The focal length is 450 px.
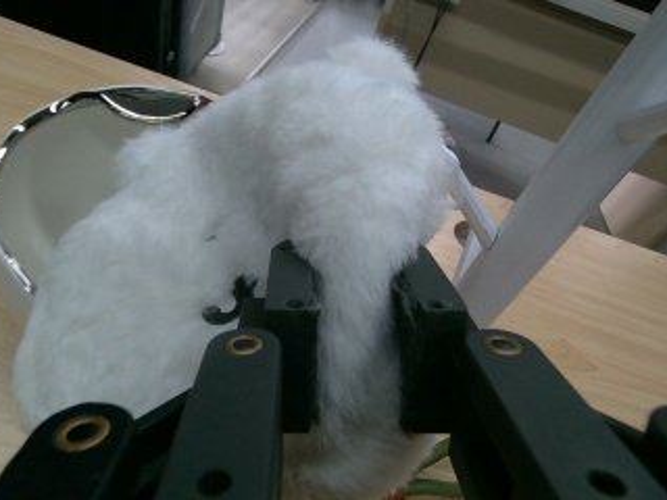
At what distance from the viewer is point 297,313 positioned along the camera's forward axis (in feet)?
0.251

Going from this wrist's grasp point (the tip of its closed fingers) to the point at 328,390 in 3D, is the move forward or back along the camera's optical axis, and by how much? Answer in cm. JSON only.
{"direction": "back", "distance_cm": 2.9}

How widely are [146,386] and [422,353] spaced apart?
0.058 m

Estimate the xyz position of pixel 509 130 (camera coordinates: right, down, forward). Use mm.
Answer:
(857, -586, 2253)

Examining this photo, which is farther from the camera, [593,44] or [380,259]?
[593,44]

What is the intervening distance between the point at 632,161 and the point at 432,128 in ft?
0.189

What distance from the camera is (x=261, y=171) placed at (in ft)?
0.410

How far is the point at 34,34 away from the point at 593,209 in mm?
506

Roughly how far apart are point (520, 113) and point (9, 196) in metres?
1.497

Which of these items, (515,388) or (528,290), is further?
(528,290)

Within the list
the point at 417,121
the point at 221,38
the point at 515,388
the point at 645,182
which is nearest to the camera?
the point at 515,388

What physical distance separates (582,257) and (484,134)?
6.063 feet

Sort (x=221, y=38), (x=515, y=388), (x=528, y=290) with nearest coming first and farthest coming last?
(x=515, y=388), (x=528, y=290), (x=221, y=38)

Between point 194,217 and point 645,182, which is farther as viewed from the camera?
point 645,182

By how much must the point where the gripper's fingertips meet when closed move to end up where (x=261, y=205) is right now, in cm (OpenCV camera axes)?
(-2.3, -1.9, 1.1)

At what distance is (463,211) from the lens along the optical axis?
15.4cm

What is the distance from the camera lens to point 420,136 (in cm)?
10.7

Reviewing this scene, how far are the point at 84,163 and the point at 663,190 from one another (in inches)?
77.37

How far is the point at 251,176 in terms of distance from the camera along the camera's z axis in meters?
0.128

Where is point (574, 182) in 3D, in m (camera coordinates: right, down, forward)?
(0.069, -0.020, 0.134)

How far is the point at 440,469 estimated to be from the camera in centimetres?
24.1

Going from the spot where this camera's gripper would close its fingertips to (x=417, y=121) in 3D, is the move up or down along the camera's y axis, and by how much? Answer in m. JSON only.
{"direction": "up", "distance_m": 0.038}

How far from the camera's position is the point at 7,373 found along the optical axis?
8.18 inches

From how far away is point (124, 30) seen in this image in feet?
4.033

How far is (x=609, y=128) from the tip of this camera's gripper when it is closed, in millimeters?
80

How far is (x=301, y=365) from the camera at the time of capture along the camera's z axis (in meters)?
0.079

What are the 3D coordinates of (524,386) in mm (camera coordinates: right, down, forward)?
(26, 19, 63)
